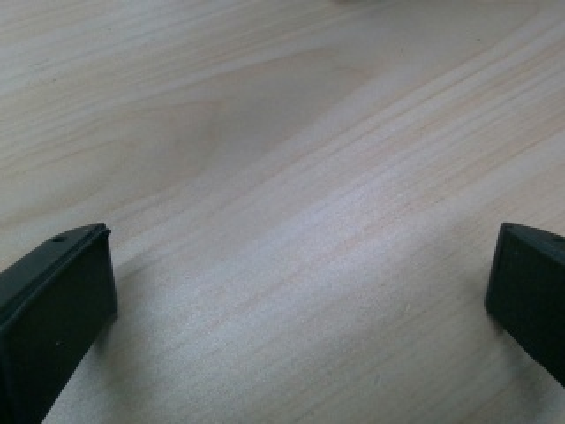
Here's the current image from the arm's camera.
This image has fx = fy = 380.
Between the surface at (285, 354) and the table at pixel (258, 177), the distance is 1.9 inches.
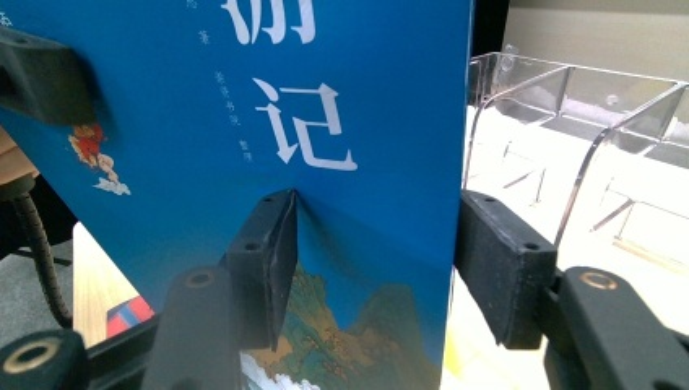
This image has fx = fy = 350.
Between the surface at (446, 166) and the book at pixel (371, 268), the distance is 1.7 inches.
